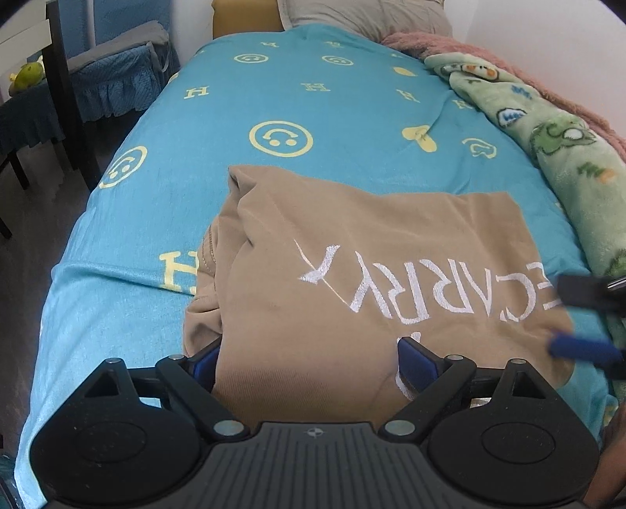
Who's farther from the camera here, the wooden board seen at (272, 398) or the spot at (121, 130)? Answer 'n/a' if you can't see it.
n/a
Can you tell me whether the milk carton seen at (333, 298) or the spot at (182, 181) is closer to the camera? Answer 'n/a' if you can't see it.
n/a
Give a pixel on the tan sweatshirt, and its distance along the optical axis in mm. Answer 'n/a' if you can't see it.
(351, 273), 163 mm
Is the spot at (141, 152) nearer to the point the photo was taken from than the spot at (130, 214)? Write 1 for yes and 0 for no.
0
Point to a turquoise sheet. Answer 'n/a' if you can't see it.
(274, 98)
